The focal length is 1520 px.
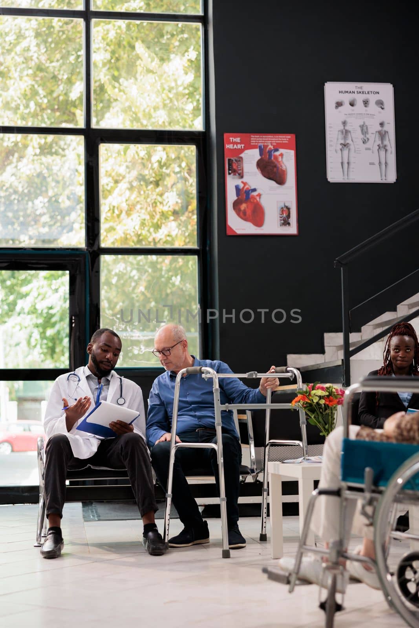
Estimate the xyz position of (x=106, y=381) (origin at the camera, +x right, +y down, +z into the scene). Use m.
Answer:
(-0.56, 0.37, 8.25)

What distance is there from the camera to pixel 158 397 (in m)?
7.98

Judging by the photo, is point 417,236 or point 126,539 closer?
point 126,539

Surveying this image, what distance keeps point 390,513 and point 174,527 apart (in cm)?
449

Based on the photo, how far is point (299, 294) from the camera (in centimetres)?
1171

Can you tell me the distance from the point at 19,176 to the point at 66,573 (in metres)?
6.10

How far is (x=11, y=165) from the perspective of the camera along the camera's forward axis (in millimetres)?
11695

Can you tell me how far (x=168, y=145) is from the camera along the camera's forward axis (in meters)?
12.1

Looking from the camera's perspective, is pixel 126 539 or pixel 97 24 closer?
pixel 126 539

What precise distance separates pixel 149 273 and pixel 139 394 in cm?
385

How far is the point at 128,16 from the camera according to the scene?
1215 cm

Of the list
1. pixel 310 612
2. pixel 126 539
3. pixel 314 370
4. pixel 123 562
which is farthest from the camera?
pixel 314 370

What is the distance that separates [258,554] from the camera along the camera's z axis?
6.85m

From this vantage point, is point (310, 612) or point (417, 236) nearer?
point (310, 612)

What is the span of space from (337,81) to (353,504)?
815cm

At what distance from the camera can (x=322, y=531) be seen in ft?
14.6

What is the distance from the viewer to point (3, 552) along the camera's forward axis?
283 inches

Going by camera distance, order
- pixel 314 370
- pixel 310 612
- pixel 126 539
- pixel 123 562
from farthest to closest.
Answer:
pixel 314 370, pixel 126 539, pixel 123 562, pixel 310 612

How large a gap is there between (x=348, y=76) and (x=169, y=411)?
198 inches

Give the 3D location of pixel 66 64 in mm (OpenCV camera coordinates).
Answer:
(-1123, -1958, 11953)

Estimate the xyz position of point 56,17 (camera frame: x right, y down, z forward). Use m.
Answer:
(-1.21, -2.34, 11.97)

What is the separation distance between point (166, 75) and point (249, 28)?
30.6 inches

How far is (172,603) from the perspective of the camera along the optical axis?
504cm
